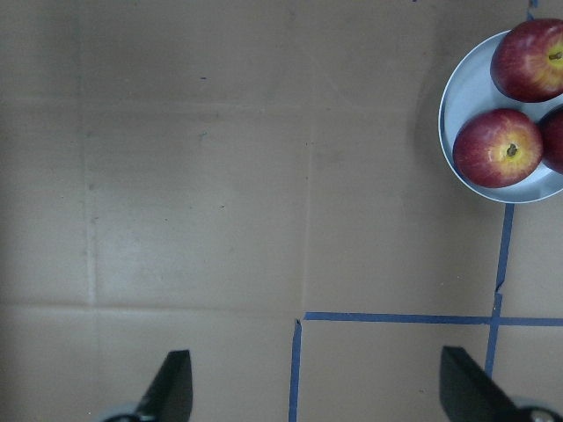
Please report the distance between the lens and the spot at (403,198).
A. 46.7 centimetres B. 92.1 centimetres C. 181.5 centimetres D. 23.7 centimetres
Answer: A
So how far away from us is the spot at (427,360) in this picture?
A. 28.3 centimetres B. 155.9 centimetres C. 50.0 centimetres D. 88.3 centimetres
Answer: C
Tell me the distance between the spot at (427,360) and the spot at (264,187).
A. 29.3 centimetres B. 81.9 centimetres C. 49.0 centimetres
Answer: A
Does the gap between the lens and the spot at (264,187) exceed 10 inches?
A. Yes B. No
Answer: A
